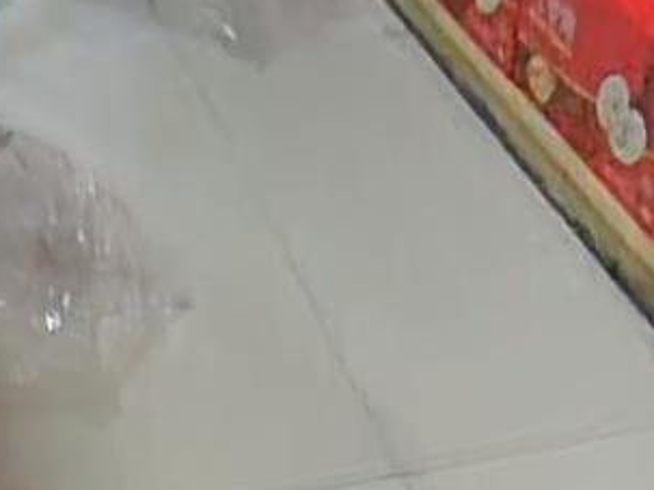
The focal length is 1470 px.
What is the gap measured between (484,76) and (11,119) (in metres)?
1.050

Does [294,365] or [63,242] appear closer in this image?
[63,242]

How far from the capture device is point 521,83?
65.23 inches

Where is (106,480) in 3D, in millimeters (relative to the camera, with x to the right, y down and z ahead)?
(-225, 240, 1502)

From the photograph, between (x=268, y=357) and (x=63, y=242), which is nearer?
(x=63, y=242)

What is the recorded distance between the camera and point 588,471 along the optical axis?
1379mm

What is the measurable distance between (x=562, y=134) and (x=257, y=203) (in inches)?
21.51

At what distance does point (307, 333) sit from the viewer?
5.789ft

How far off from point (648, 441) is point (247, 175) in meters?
0.761

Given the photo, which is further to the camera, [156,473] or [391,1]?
[391,1]

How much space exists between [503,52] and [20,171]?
58.2 cm

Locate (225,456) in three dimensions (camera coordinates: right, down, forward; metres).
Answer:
(-0.109, 0.228, 1.585)

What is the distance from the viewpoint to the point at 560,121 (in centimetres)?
161.2

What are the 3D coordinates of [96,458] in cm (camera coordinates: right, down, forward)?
(-23.3, 21.5, 148.0)

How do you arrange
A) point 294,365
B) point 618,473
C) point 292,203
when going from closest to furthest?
point 618,473
point 294,365
point 292,203

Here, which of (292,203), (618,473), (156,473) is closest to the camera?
(618,473)

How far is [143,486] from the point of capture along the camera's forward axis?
5.026 ft

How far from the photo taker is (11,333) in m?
1.434

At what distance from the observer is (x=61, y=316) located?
4.781 feet

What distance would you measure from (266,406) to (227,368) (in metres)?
0.062

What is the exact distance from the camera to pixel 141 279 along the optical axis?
1.543 m

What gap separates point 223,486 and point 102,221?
328 millimetres

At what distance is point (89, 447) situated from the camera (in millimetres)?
1465
